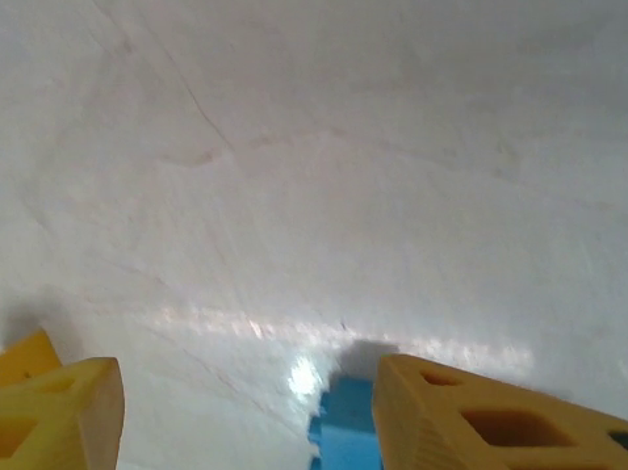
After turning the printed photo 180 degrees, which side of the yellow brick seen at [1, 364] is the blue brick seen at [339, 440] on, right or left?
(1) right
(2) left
2
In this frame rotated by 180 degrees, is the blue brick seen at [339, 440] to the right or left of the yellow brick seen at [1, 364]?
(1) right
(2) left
2
